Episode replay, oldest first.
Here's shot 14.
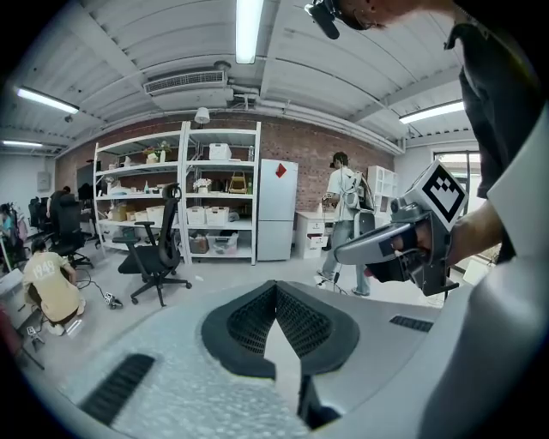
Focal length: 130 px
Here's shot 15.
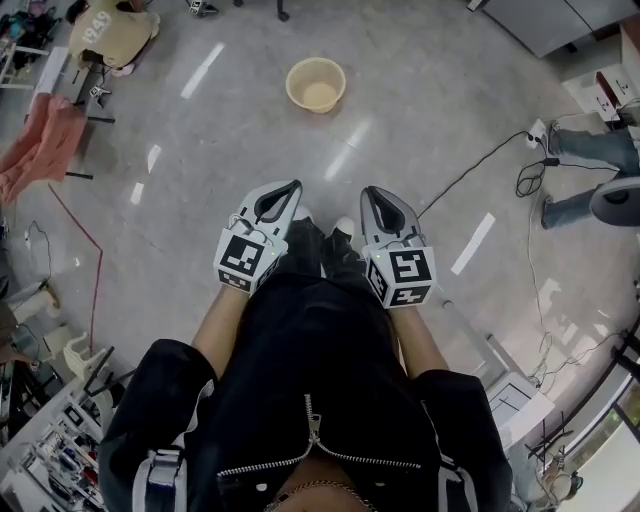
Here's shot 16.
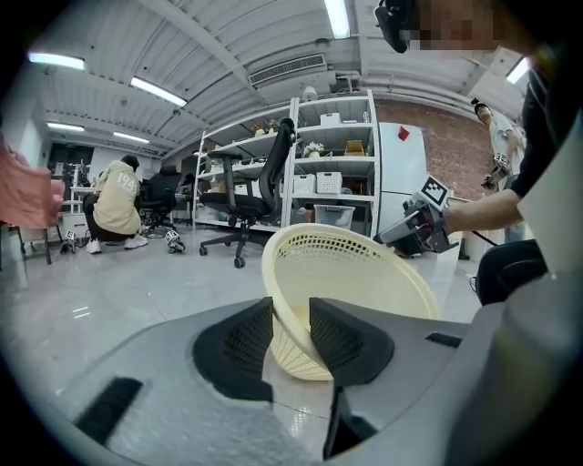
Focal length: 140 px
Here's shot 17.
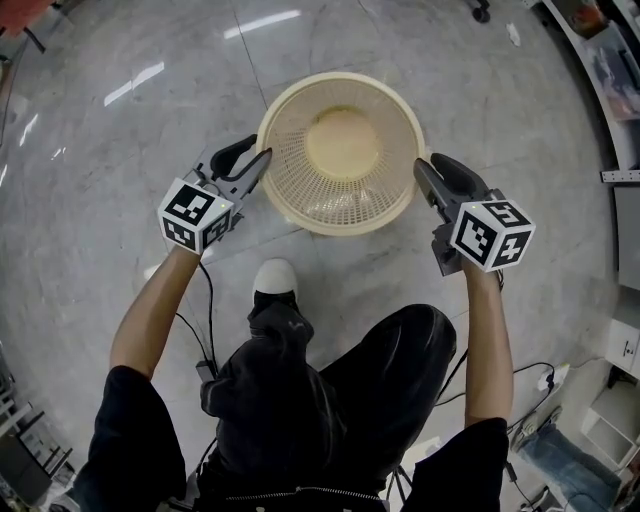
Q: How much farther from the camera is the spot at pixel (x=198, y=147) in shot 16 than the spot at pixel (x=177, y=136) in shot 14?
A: 2.01 meters
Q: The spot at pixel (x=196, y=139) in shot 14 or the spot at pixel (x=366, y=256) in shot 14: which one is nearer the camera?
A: the spot at pixel (x=366, y=256) in shot 14
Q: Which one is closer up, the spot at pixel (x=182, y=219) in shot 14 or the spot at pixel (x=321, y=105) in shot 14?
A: the spot at pixel (x=182, y=219) in shot 14
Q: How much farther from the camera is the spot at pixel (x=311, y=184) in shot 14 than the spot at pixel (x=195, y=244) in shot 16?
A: 1.25 meters
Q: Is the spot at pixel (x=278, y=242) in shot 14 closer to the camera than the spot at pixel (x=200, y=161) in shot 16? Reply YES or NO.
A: YES
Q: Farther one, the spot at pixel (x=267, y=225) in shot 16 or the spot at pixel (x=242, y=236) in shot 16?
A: the spot at pixel (x=267, y=225) in shot 16
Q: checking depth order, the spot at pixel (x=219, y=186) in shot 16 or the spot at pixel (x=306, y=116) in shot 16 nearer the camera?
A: the spot at pixel (x=306, y=116) in shot 16
